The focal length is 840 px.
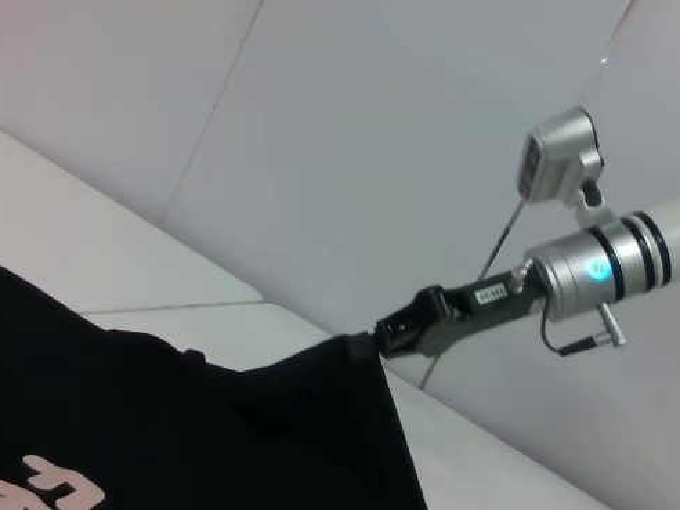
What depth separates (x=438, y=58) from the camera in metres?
0.878

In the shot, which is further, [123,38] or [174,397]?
[123,38]

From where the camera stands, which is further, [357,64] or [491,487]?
[357,64]

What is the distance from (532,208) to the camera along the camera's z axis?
0.848m

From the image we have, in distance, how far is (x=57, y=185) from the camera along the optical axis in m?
0.936

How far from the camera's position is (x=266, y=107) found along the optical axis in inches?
37.17

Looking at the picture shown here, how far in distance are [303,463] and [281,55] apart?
531mm

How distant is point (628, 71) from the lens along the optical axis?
82.1 cm

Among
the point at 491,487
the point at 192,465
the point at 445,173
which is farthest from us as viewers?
the point at 445,173

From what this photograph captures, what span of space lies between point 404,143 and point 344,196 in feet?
0.283

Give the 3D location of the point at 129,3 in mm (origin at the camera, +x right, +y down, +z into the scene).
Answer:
(-246, -294, 992)

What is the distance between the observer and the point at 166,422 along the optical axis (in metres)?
0.511

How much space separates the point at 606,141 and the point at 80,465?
600 millimetres

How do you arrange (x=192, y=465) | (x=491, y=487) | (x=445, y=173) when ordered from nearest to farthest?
(x=192, y=465)
(x=491, y=487)
(x=445, y=173)

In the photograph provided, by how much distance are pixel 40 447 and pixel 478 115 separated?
0.580 metres

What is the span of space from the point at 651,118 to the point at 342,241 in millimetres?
331

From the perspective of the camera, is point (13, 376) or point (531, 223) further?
point (531, 223)

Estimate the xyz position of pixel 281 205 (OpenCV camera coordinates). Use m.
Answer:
(-0.066, -0.056, 0.941)

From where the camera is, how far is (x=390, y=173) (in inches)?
35.30

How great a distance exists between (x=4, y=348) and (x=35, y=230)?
0.277 m

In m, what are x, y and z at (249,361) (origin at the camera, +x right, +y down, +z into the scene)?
(-0.077, 0.090, 0.710)

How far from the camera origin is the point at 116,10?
3.271 feet

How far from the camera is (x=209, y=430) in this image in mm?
525
